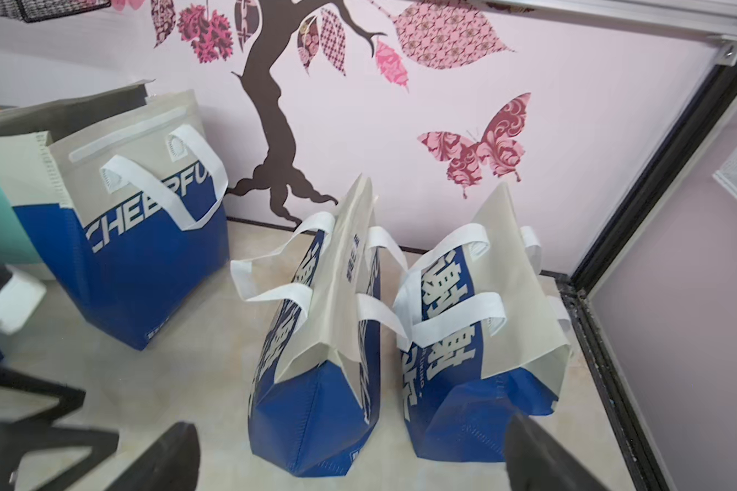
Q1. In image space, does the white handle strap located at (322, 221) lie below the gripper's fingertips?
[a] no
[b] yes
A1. [a]

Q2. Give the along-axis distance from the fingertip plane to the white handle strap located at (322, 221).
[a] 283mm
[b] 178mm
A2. [a]

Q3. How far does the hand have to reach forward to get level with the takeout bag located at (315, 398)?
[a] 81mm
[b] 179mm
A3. [b]

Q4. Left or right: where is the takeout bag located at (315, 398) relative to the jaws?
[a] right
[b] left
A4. [b]

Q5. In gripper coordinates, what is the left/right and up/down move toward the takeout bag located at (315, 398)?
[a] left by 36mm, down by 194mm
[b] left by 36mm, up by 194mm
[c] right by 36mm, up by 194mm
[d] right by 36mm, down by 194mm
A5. [a]

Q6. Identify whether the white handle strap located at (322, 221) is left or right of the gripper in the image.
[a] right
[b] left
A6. [b]

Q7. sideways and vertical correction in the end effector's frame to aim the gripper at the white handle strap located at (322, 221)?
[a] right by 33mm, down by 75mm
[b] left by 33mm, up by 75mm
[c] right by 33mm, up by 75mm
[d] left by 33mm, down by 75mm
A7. [d]

